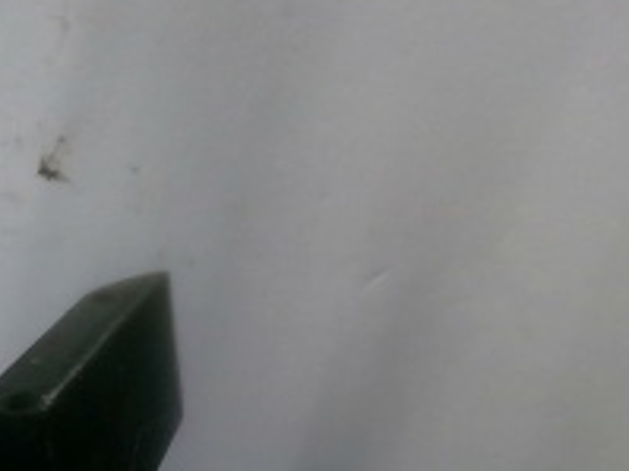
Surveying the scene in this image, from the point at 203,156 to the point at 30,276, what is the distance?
63mm

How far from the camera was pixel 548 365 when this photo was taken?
0.628 ft

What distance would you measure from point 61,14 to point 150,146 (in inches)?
1.68

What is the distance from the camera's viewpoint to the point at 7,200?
20.3 centimetres

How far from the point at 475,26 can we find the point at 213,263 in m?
0.097

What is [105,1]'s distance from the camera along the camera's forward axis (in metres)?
0.195

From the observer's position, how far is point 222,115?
195 millimetres

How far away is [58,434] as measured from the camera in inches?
2.77

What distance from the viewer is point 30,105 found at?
20.0 centimetres

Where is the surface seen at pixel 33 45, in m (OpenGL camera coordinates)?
(-0.077, 0.052, -0.198)

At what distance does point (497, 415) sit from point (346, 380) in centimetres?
4.5

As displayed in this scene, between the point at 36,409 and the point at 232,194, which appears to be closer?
the point at 36,409

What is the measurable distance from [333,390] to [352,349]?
0.045ft

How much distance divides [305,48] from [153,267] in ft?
0.245

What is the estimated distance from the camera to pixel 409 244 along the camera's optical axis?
0.632ft

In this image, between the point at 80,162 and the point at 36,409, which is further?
the point at 80,162

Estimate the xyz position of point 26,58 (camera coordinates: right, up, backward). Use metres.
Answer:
(-0.079, 0.049, -0.199)

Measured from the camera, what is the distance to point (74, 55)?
19.7 centimetres

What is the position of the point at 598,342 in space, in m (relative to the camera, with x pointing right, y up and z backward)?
(0.081, -0.031, -0.189)

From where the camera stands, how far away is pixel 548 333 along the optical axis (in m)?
0.191
